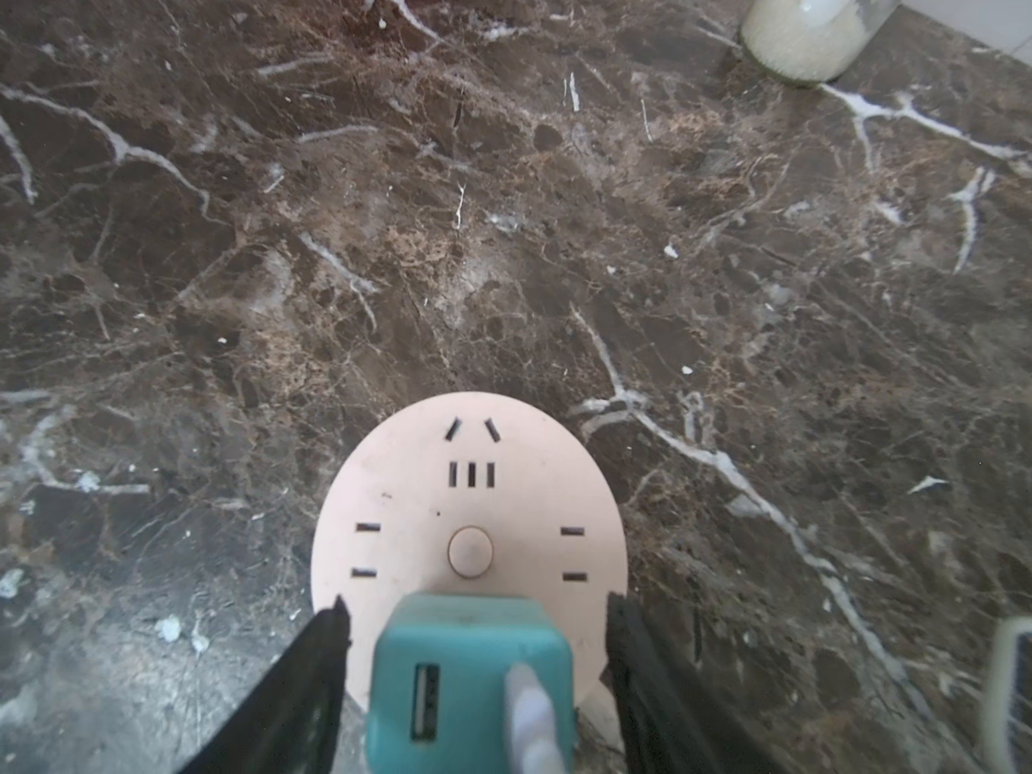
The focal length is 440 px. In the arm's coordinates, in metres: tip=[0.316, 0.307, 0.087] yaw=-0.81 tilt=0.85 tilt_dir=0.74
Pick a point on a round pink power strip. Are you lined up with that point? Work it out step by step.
Round pink power strip: at (469, 503)
Spot straight below the gripper: (481, 628)
Offset right in the picture ≈ -0.003 m
Offset up in the picture ≈ 0.030 m
Picture right, in the arm's axes = (cos(yaw), sin(yaw)) = (cos(-0.81), sin(-0.81)) = (0.689, -0.724)
Picture up, in the arm's axes = (-sin(yaw), cos(yaw)) = (0.724, 0.689)
Move = offset right × picture right + offset up × picture up = -0.003 × (0.689, -0.724) + 0.030 × (0.724, 0.689) = (0.020, 0.023) m
New position = tip + move = (0.316, 0.307) + (0.020, 0.023) = (0.336, 0.330) m
Length of the move = √(0.020² + 0.023²) = 0.030 m
Lined up (within 0.02 m)? 0.030 ≥ 0.02, so no
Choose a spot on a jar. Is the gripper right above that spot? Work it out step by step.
Jar: at (807, 28)
Spot straight below the gripper: (481, 628)
Offset right in the picture ≈ 0.171 m
Offset up in the picture ≈ 0.256 m
Picture right, in the arm's axes = (cos(yaw), sin(yaw)) = (cos(-0.81), sin(-0.81)) = (0.689, -0.724)
Picture up, in the arm's axes = (-sin(yaw), cos(yaw)) = (0.724, 0.689)
Move = offset right × picture right + offset up × picture up = 0.171 × (0.689, -0.724) + 0.256 × (0.724, 0.689) = (0.303, 0.053) m
New position = tip + move = (0.316, 0.307) + (0.303, 0.053) = (0.619, 0.360) m
Length of the move = √(0.303² + 0.053²) = 0.308 m
Lined up (within 0.02 m)? 0.308 ≥ 0.02, so no
